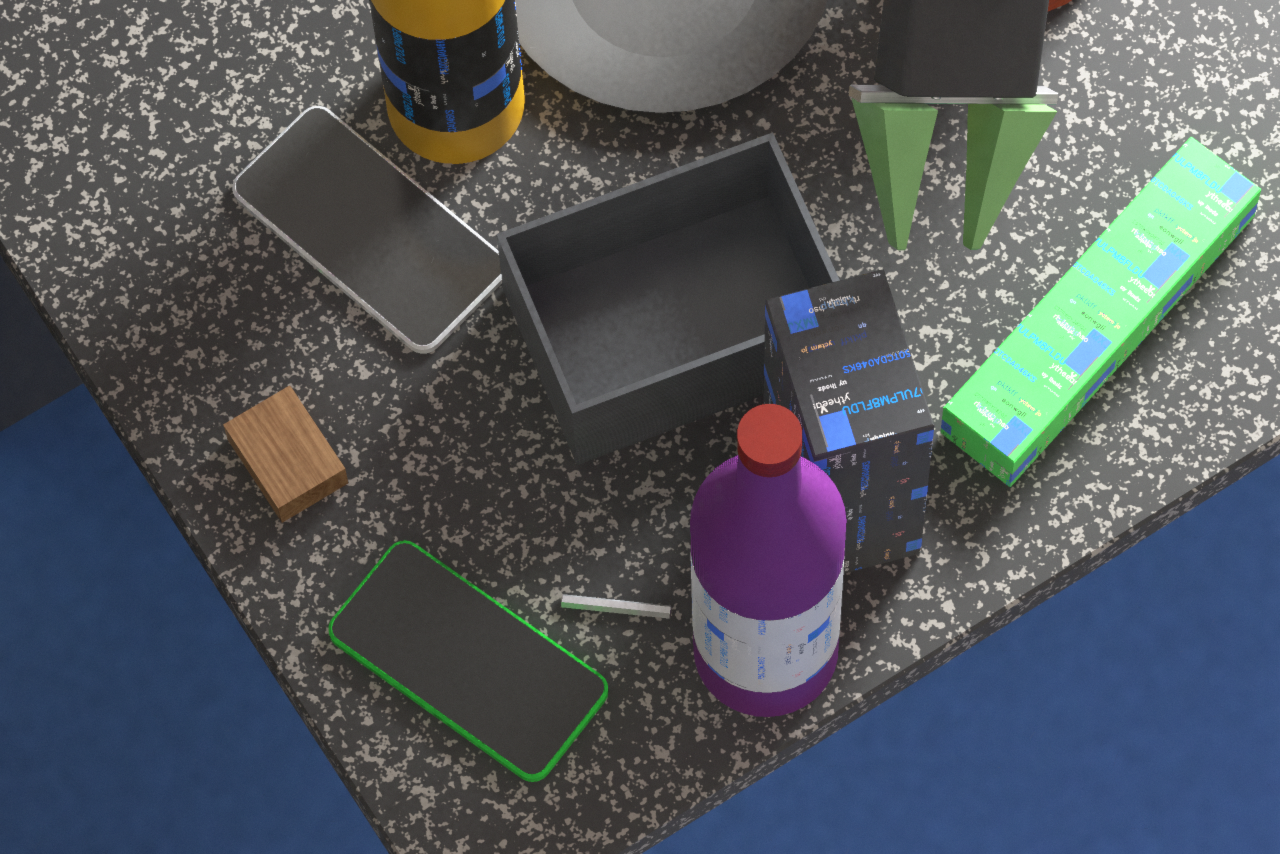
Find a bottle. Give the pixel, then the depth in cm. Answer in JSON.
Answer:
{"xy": [767, 571], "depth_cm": 217.0}

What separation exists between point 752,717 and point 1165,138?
403mm

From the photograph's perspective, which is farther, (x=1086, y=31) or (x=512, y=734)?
(x=1086, y=31)

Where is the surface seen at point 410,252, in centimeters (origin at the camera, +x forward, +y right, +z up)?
(244.8, -12.4, 9.4)

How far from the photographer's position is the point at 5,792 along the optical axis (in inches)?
130.42

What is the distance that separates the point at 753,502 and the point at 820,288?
0.16 metres

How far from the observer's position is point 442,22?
2320mm

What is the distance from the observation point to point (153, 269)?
8.059 feet

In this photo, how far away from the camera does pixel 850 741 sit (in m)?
3.31

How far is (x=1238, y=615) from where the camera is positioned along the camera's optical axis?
10.974 ft

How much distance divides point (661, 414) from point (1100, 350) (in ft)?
0.77

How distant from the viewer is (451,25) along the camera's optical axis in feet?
7.63

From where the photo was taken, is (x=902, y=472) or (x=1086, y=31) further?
(x=1086, y=31)

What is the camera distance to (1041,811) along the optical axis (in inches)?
129.59

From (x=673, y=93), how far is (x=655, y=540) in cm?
25.6

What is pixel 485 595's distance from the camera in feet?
7.79

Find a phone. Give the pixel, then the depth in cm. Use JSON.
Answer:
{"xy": [468, 660], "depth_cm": 236.0}

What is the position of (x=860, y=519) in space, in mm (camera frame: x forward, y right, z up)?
(2312, 113, -47)
